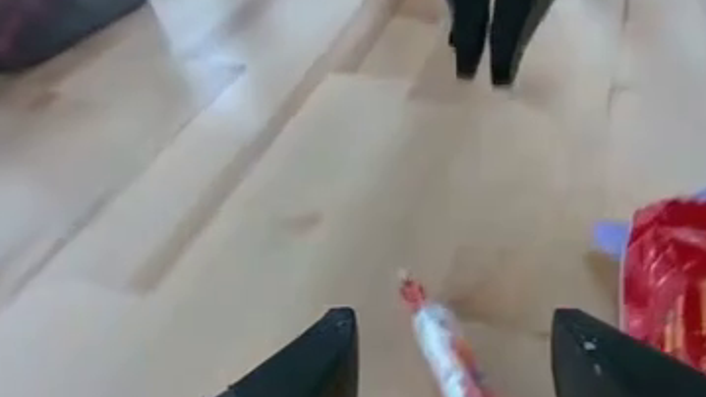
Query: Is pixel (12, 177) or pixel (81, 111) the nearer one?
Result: Pixel (12, 177)
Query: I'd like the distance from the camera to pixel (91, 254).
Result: 21.9 cm
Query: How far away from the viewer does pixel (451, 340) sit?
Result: 16.5 cm
